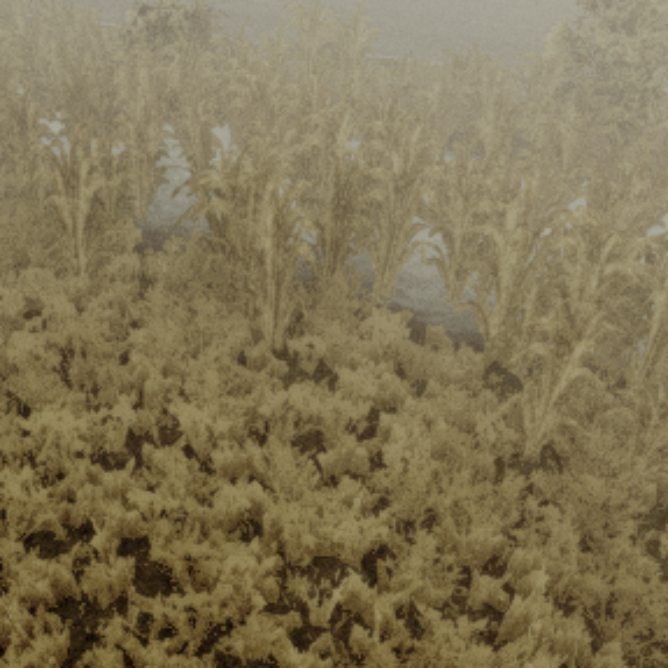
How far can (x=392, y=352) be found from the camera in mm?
8045

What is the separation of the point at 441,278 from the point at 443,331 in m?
1.68

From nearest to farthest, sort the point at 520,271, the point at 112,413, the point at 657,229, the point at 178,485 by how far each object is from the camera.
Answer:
the point at 178,485, the point at 112,413, the point at 520,271, the point at 657,229

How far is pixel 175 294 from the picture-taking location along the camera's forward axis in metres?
8.56

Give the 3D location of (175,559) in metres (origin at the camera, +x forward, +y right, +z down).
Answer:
(5.16, -1.13, 1.58)

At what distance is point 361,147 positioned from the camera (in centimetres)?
1008

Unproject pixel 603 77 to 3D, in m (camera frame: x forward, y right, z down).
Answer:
(12.44, 4.03, -3.99)

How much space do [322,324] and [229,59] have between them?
19.9 ft

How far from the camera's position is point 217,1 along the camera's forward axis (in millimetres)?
20279

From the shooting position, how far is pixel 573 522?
20.9 ft

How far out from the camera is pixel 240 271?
310 inches

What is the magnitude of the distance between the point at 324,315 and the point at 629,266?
2.98 meters

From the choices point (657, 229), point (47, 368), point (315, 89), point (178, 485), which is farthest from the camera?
point (657, 229)

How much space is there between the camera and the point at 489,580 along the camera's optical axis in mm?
5823

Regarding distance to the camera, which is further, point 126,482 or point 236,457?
point 236,457

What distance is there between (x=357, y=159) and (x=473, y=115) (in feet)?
14.2

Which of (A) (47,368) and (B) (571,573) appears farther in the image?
(A) (47,368)

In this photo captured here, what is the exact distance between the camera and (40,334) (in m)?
7.60

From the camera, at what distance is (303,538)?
18.2 feet

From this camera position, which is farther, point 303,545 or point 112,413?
point 112,413

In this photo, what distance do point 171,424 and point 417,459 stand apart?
2253 millimetres

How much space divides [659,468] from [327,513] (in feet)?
10.0

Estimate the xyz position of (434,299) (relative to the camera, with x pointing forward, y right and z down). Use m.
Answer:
(9.50, 1.13, -0.44)
